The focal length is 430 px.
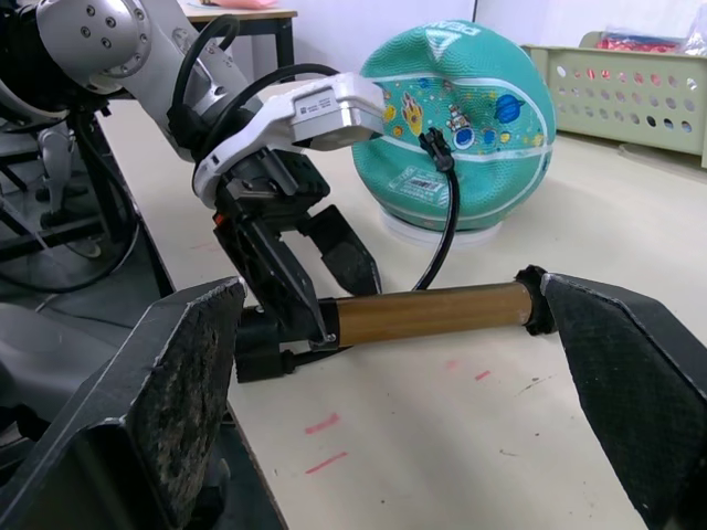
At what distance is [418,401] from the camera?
24.1 centimetres

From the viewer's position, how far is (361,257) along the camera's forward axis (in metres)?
0.28

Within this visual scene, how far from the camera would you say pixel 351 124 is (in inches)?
8.38

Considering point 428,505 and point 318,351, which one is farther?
point 318,351

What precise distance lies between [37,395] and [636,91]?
696mm

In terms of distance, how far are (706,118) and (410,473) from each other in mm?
521

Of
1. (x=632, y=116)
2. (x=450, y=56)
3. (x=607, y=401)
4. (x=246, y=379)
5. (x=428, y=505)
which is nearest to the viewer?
(x=607, y=401)

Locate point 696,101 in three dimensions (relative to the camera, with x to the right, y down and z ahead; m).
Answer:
(0.381, -0.180, 0.473)

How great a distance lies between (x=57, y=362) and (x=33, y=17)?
0.29 metres

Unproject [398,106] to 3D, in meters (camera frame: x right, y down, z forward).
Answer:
(0.037, -0.130, 0.359)

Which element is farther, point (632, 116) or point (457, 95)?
point (632, 116)

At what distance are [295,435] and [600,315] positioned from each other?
7.10 inches

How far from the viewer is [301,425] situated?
22.8 cm

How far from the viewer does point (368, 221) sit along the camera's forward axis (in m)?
0.40

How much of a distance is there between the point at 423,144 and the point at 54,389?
37.6 cm

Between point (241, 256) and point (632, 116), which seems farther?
point (632, 116)

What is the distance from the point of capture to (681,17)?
704 mm

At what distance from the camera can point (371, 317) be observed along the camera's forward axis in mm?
248

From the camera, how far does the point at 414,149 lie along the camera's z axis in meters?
0.36

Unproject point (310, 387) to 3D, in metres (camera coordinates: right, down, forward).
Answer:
(-0.024, 0.071, 0.248)

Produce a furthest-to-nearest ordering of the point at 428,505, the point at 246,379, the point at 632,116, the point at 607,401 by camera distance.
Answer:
the point at 632,116
the point at 246,379
the point at 428,505
the point at 607,401

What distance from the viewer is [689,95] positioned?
475mm

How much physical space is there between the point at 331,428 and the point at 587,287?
0.17 m
